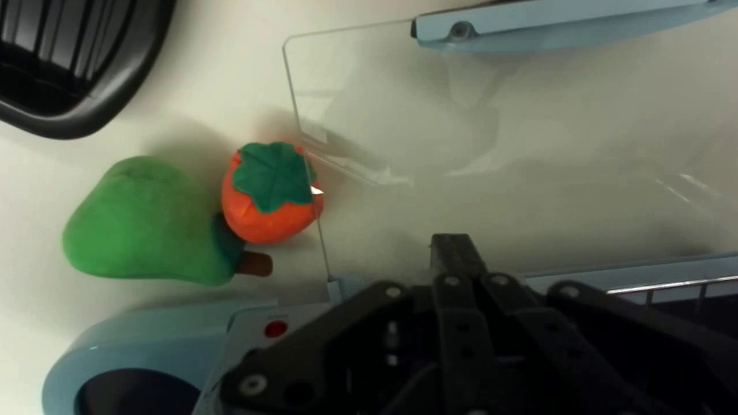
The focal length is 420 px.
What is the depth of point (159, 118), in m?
0.230
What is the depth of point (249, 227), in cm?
20.7
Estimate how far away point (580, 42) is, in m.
0.211
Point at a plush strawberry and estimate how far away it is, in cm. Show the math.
Position in the image: (273, 206)
Endpoints: (252, 143), (285, 239)
Apparent size = √((285 - 252)² + (239 - 143)²) = 102 px
Actual size ≈ 5.0 cm
Depth = focal length · actual size / apparent size = 420 · 5.0 / 102 = 20.6 cm
